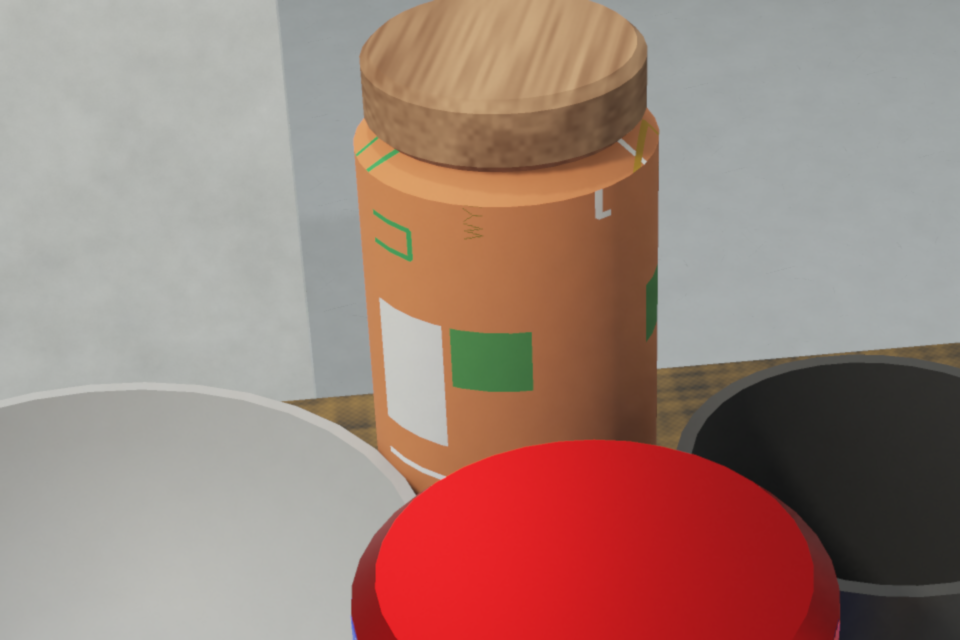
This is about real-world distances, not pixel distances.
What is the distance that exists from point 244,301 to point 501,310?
4.247ft

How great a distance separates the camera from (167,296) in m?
1.656

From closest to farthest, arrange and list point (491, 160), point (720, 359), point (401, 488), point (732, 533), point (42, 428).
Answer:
1. point (732, 533)
2. point (491, 160)
3. point (401, 488)
4. point (42, 428)
5. point (720, 359)

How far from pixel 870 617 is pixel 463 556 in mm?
81

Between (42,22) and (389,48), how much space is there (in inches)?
46.75

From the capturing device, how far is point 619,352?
0.402 meters

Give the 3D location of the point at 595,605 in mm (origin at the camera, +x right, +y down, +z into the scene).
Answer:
(17, 42, 294)

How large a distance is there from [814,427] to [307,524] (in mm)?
114

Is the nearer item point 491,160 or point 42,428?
point 491,160

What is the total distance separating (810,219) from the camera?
8.231 ft

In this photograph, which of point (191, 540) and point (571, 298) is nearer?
point (571, 298)

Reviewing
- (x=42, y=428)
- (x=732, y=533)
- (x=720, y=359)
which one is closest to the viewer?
(x=732, y=533)

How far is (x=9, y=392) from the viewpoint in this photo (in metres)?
1.689

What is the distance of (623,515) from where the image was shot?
313 millimetres

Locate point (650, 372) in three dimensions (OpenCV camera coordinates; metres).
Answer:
(0.035, 0.011, 0.417)

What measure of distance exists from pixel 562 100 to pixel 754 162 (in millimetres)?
2309

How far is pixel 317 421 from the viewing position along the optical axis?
439mm

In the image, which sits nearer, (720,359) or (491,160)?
(491,160)

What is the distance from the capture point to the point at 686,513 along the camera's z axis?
0.312 m

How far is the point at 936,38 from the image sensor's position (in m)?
2.962

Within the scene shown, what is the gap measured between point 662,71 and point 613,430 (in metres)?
2.531

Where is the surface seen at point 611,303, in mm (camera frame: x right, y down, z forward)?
(26, -3, 394)

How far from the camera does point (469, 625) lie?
29.2cm
